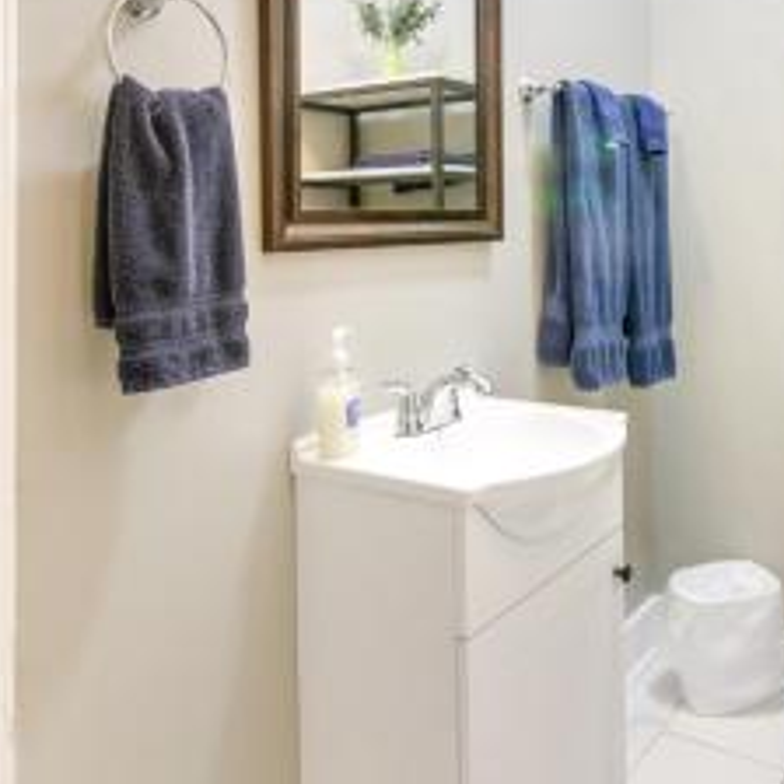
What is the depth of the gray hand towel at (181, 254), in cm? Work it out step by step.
Endpoints: (133, 76), (149, 393)
Real span ≈ 39.2 cm
Apparent span = √((149 − 133)² + (393 − 76)²) = 317 px
Focal length ≈ 950 px
Depth = focal length × real span ÷ apparent span = 950 × 39.2 ÷ 317 = 117.5 cm
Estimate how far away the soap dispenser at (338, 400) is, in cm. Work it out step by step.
Endpoints: (337, 326), (337, 458)
Real span ≈ 20.0 cm
Apparent span = 458 − 326 = 132 px
Depth = focal length × real span ÷ apparent span = 950 × 20.0 ÷ 132 = 143.9 cm
